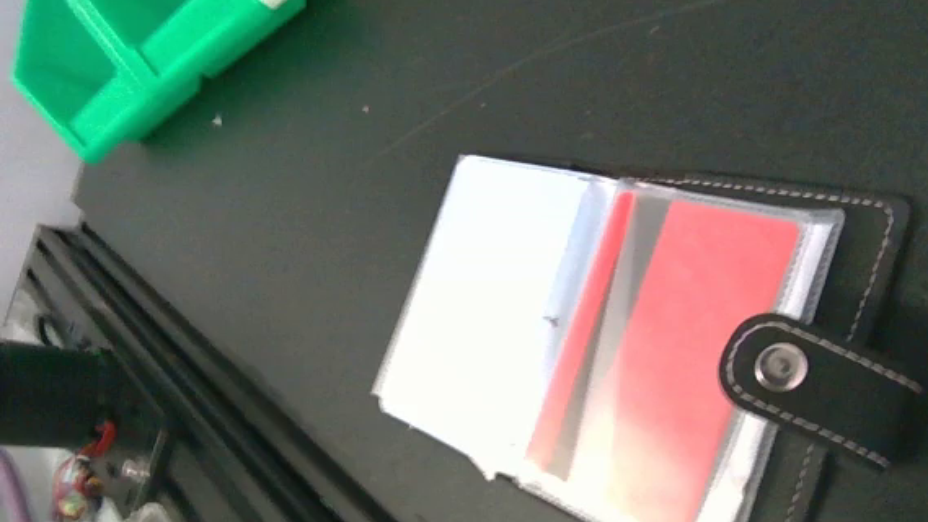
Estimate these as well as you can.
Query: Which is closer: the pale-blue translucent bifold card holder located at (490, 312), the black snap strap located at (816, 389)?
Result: The black snap strap.
